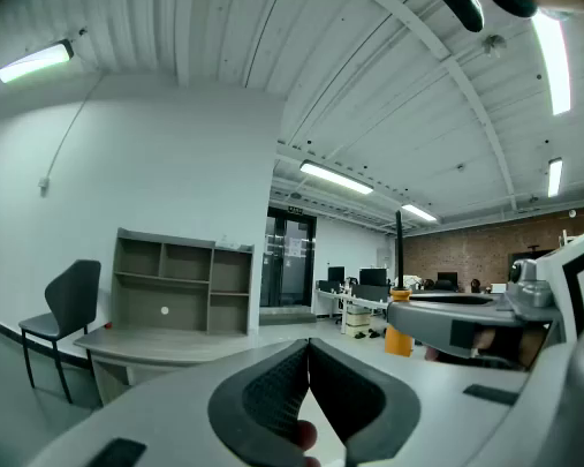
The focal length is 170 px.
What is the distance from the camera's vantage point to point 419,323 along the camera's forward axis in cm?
10.1

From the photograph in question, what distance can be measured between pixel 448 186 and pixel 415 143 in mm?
1494

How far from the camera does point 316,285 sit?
4.166 meters

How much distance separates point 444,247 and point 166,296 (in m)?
5.796

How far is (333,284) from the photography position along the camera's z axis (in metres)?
3.524

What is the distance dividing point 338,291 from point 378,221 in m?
2.681

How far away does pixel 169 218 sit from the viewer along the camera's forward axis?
1.071 metres

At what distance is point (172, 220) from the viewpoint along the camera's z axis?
1074 millimetres

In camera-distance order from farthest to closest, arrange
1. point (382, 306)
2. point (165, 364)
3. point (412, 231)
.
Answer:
point (412, 231)
point (382, 306)
point (165, 364)

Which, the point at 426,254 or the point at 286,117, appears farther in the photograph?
the point at 426,254

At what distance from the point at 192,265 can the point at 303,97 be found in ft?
6.246

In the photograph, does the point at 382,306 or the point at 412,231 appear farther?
the point at 412,231

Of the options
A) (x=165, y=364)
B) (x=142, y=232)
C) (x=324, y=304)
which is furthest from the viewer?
(x=324, y=304)

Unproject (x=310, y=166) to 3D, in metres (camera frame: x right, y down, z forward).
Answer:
(0.222, -0.837, 2.118)

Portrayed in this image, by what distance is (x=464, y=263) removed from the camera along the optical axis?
323.1 cm

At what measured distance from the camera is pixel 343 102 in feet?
5.278

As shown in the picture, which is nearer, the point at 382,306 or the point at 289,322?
the point at 382,306

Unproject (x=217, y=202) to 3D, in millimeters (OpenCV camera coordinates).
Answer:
(-537, -230, 1211)

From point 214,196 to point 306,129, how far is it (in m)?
1.552

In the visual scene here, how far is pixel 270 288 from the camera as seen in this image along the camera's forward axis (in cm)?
396.3

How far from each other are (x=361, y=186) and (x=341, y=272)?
1860mm

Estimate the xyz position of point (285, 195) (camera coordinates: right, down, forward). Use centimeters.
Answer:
(-16.0, -86.8, 395.2)

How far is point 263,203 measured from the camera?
1345 millimetres
